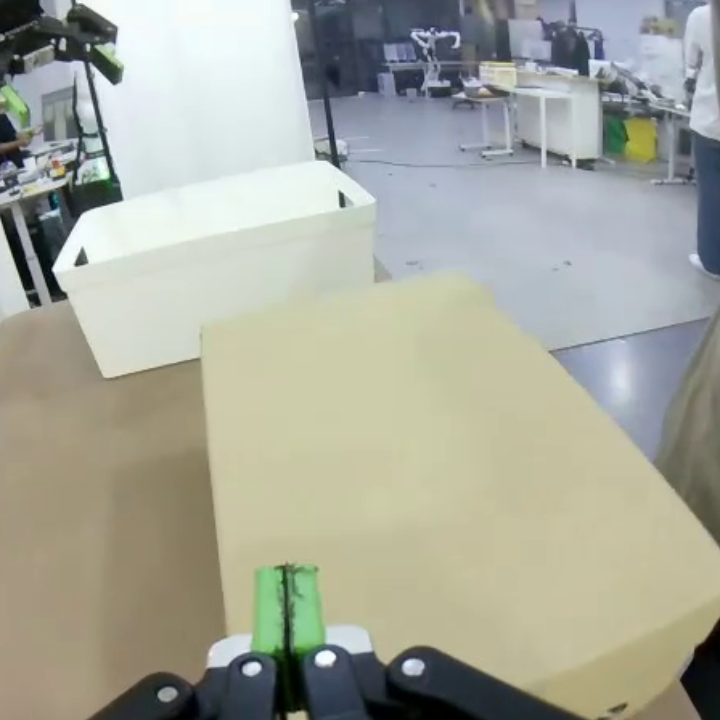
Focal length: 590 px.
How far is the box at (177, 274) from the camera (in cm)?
62.6
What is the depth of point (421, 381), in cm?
34.8
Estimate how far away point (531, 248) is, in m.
3.103
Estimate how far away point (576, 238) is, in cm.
316.0
